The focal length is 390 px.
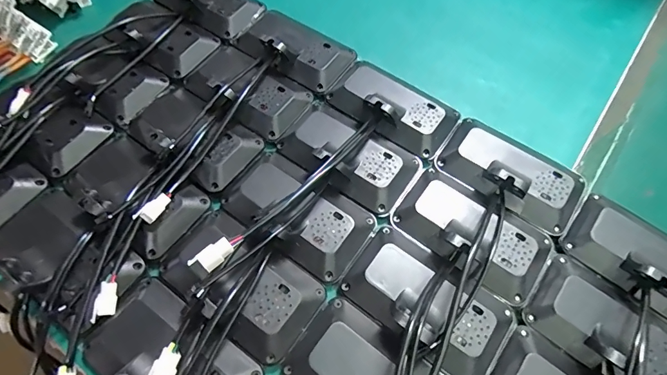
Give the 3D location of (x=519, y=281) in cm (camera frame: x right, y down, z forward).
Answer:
(18.7, 9.4, 39.8)

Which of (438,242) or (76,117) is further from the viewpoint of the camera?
(76,117)

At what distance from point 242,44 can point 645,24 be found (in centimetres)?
60.3

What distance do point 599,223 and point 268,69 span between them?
0.428 m

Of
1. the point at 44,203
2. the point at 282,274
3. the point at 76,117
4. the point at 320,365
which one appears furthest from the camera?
the point at 76,117

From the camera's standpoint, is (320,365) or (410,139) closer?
(320,365)

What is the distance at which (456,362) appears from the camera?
14.30 inches

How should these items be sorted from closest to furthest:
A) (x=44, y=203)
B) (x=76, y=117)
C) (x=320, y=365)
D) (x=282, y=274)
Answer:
1. (x=320, y=365)
2. (x=282, y=274)
3. (x=44, y=203)
4. (x=76, y=117)

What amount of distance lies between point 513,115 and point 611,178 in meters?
0.139

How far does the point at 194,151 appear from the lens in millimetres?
447

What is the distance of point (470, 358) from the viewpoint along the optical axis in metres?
0.365

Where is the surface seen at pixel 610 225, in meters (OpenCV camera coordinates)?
(0.300, 0.041, 0.428)

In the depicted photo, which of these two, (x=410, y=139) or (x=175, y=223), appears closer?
(x=175, y=223)

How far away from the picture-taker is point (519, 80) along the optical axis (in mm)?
559

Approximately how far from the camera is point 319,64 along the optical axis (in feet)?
1.714

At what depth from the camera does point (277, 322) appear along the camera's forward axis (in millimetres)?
368

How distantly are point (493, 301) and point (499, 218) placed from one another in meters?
0.087

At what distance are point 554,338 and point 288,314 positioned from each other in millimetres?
260

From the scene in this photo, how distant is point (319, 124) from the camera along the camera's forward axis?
471 millimetres

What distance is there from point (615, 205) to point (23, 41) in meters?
0.771

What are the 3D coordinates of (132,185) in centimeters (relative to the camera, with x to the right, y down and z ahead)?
(-22.1, -0.2, 43.3)

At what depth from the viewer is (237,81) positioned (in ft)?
1.569

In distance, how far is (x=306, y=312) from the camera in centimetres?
38.6
